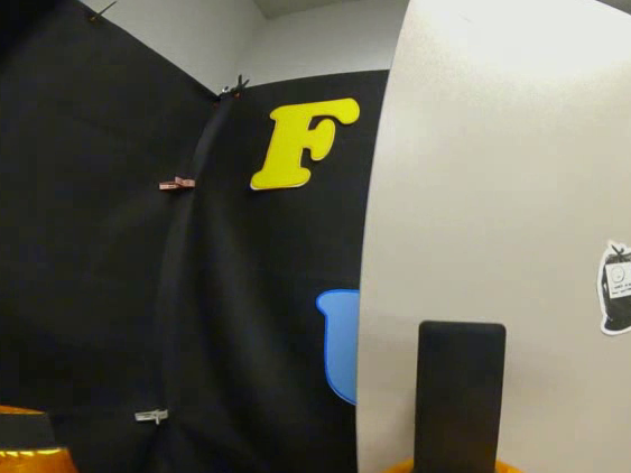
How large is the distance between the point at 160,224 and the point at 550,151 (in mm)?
941

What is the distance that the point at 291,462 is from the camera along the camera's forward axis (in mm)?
681

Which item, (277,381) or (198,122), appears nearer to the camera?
(277,381)

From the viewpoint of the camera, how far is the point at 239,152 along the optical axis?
0.949 m

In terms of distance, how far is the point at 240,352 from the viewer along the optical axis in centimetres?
79.3

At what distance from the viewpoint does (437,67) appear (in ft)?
0.591

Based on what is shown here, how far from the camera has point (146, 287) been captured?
837 millimetres

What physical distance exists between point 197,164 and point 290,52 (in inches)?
19.54

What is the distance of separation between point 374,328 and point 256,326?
68.9 centimetres

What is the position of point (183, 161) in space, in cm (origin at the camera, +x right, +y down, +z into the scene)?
(-40.5, -25.3, 99.1)

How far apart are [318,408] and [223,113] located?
0.947 metres

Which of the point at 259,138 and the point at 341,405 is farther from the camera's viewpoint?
the point at 259,138

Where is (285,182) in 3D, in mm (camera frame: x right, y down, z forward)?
(-78, -145, 850)

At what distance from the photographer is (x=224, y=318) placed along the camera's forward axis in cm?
83.2

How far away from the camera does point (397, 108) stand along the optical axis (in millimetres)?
179

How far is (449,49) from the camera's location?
0.601 ft
